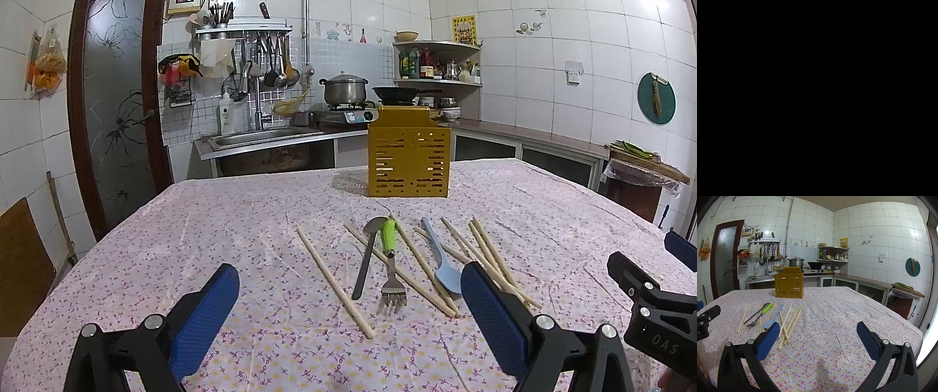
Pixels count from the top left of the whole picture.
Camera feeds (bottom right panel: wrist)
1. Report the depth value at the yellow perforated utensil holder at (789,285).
467 mm
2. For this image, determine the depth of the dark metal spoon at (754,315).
284 mm
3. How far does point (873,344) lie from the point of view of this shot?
63 mm
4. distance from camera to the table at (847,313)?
335 mm
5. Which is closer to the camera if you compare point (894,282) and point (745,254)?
point (745,254)
